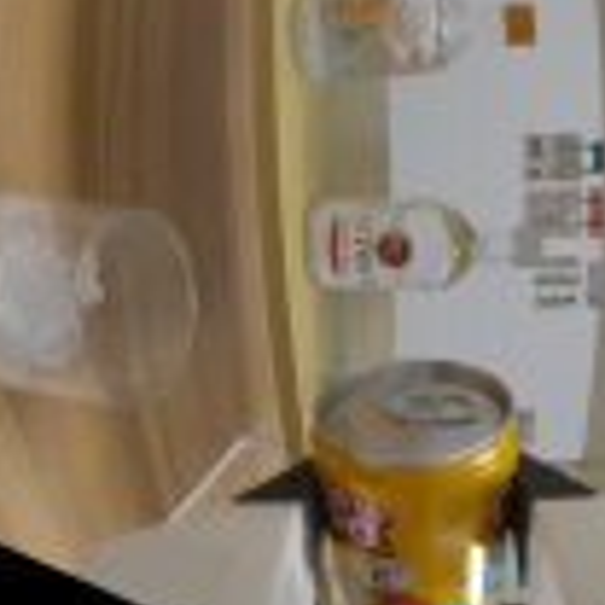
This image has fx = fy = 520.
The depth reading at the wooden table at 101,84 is 29 centimetres.
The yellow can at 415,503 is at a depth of 10 centimetres.
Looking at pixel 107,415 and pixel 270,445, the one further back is pixel 270,445.
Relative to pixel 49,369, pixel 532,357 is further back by 184 centimetres.
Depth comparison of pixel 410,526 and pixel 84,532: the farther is pixel 84,532.
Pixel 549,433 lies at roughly 206 centimetres from the camera.
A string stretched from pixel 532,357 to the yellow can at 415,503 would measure 210 centimetres.
